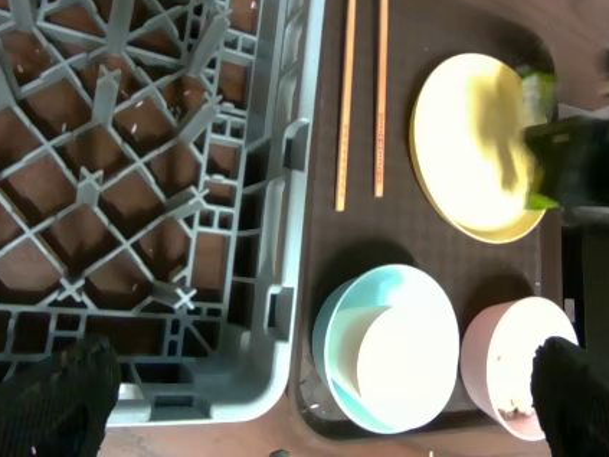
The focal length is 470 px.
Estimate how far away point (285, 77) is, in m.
0.305
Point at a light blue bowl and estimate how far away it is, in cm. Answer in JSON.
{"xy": [393, 284], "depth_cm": 35.0}
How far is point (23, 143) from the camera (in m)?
0.289
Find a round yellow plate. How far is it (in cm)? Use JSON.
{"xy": [470, 156], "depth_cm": 46.5}
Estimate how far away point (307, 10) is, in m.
0.293
